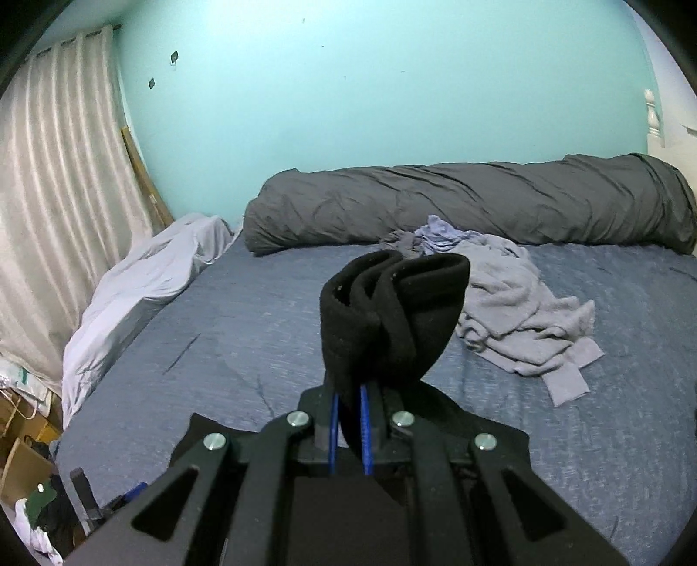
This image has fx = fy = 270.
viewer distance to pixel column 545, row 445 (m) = 0.26
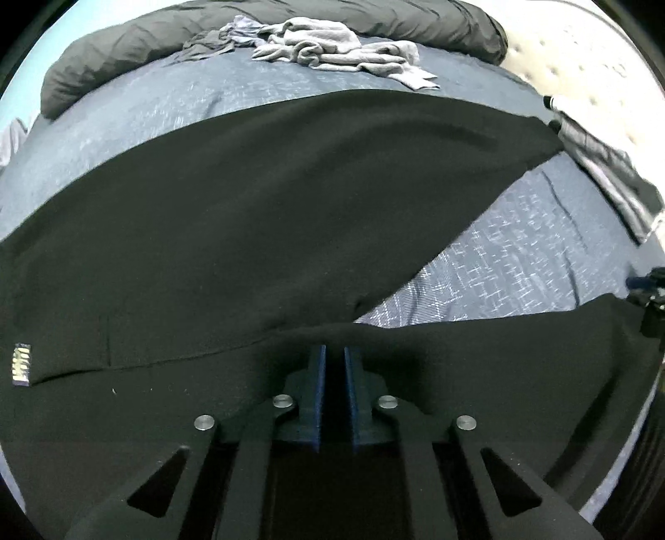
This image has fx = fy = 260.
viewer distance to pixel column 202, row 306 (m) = 0.13
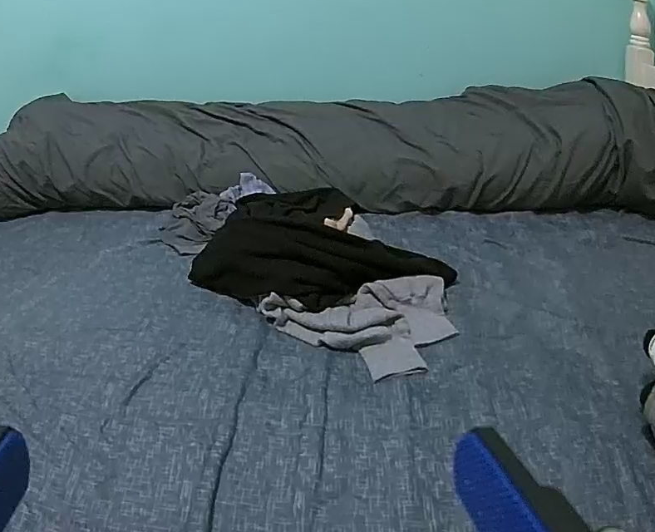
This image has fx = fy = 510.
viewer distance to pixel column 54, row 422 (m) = 0.58
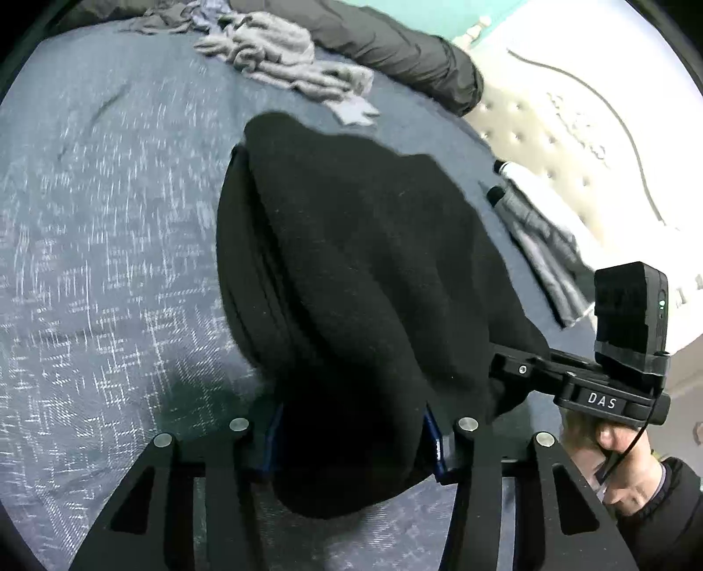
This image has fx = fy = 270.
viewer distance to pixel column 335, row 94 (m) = 0.35
